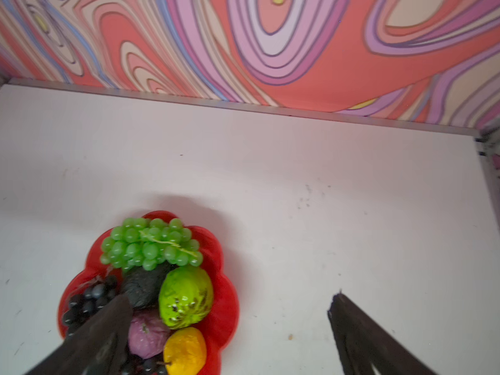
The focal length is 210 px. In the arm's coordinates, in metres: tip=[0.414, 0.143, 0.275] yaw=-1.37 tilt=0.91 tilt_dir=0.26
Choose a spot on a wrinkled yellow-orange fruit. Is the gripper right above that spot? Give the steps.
Wrinkled yellow-orange fruit: at (185, 350)
Going straight down, the gripper lands at: (241, 296)
Gap right in the picture ≈ -0.071 m
Gap up in the picture ≈ -0.056 m
Picture right, in the arm's axes = (cos(yaw), sin(yaw)) = (cos(-1.37), sin(-1.37)) = (0.199, -0.980)
Picture up, in the arm's axes = (-sin(yaw), cos(yaw)) = (0.980, 0.199)
Move = gap right × picture right + gap up × picture up = -0.071 × (0.199, -0.980) + (-0.056) × (0.980, 0.199) = (-0.069, 0.058) m
Target = tip + move = (0.414, 0.143) + (-0.069, 0.058) = (0.345, 0.201) m
Length of the move = √((-0.069)² + 0.058²) = 0.090 m
Lined up (within 0.02 m)? 0.090 ≥ 0.02, so no
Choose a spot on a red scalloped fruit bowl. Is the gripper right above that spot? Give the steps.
Red scalloped fruit bowl: at (218, 324)
Going straight down, the gripper lands at: (241, 296)
Gap right in the picture ≈ -0.032 m
Gap up in the picture ≈ -0.033 m
Picture right, in the arm's axes = (cos(yaw), sin(yaw)) = (cos(-1.37), sin(-1.37)) = (0.199, -0.980)
Picture up, in the arm's axes = (-sin(yaw), cos(yaw)) = (0.980, 0.199)
Move = gap right × picture right + gap up × picture up = -0.032 × (0.199, -0.980) + (-0.033) × (0.980, 0.199) = (-0.039, 0.025) m
Target = tip + move = (0.414, 0.143) + (-0.039, 0.025) = (0.375, 0.168) m
Length of the move = √((-0.039)² + 0.025²) = 0.046 m
Lined up (within 0.02 m)? 0.046 ≥ 0.02, so no
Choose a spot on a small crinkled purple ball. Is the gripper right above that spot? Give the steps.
Small crinkled purple ball: at (149, 332)
Going straight down, the gripper lands at: (241, 296)
Gap right in the picture ≈ -0.121 m
Gap up in the picture ≈ -0.039 m
Picture right, in the arm's axes = (cos(yaw), sin(yaw)) = (cos(-1.37), sin(-1.37)) = (0.199, -0.980)
Picture up, in the arm's axes = (-sin(yaw), cos(yaw)) = (0.980, 0.199)
Move = gap right × picture right + gap up × picture up = -0.121 × (0.199, -0.980) + (-0.039) × (0.980, 0.199) = (-0.062, 0.111) m
Target = tip + move = (0.414, 0.143) + (-0.062, 0.111) = (0.352, 0.254) m
Length of the move = √((-0.062)² + 0.111²) = 0.127 m
Lined up (within 0.02 m)? 0.127 ≥ 0.02, so no
